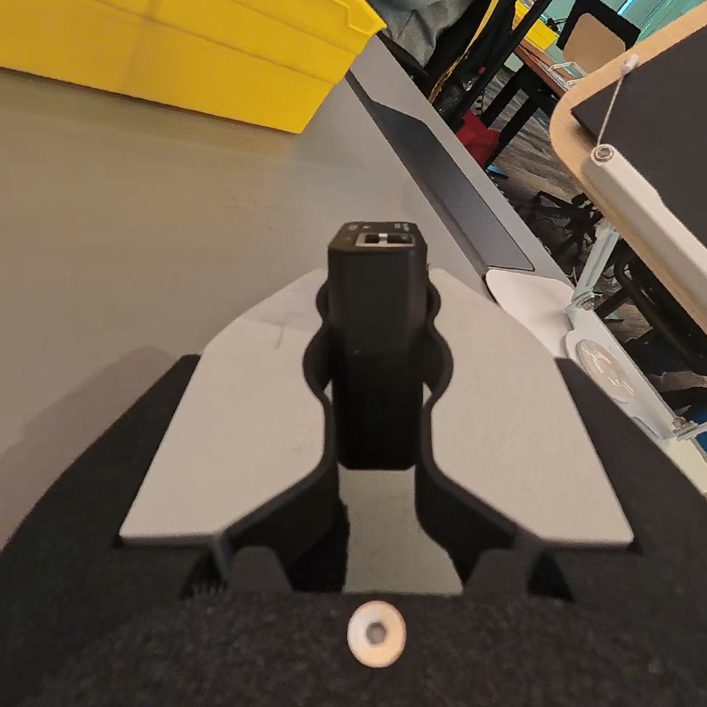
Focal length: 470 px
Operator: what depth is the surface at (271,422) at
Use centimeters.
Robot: About 8.1 centimeters.
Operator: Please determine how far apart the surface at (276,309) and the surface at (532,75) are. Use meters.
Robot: About 2.807 meters.
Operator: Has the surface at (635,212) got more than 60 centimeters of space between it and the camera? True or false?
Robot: False.
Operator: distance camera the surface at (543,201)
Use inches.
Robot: About 123.9 inches.
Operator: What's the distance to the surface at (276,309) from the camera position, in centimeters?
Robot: About 10.8 centimeters.
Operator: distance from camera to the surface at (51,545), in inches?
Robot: About 2.6 inches.
